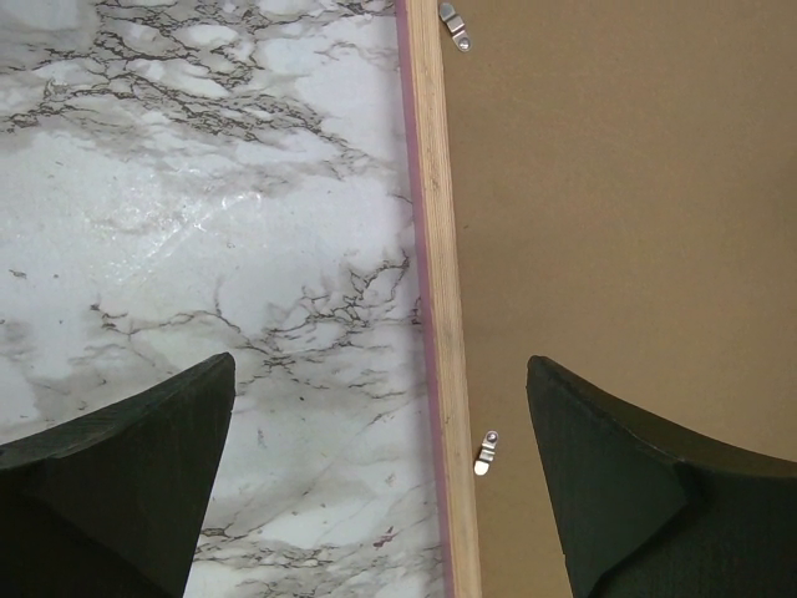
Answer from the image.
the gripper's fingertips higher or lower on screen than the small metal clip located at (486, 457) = higher
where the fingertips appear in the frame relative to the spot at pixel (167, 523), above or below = above
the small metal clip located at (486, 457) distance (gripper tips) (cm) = 13.7
